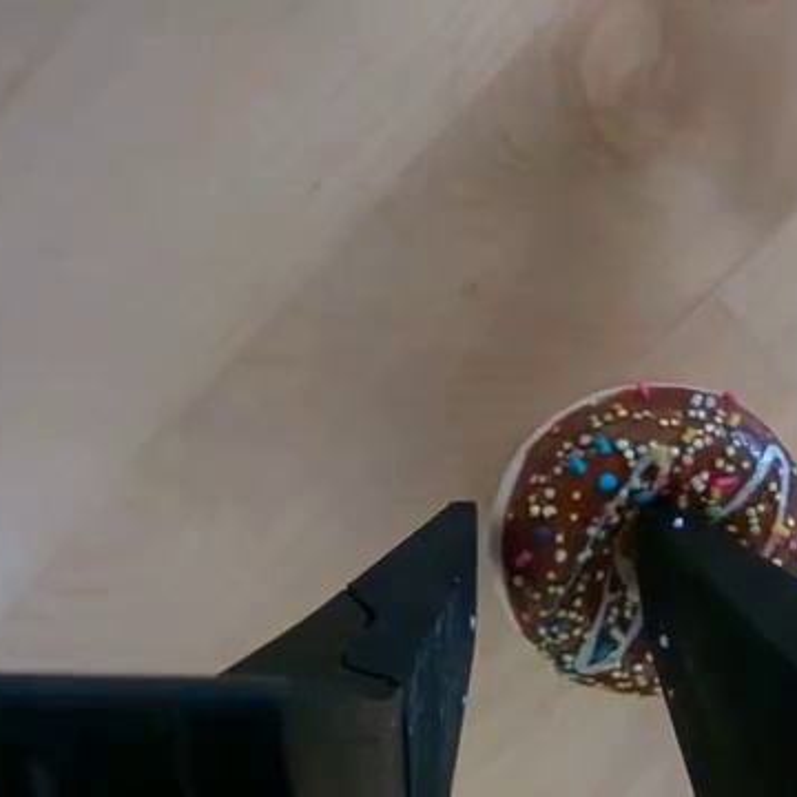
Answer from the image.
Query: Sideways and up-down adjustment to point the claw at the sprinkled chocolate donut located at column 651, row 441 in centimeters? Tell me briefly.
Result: Slide 1.6 cm to the right and 1.6 cm up.
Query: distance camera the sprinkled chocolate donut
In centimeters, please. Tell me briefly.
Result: Close to 10.2 cm.
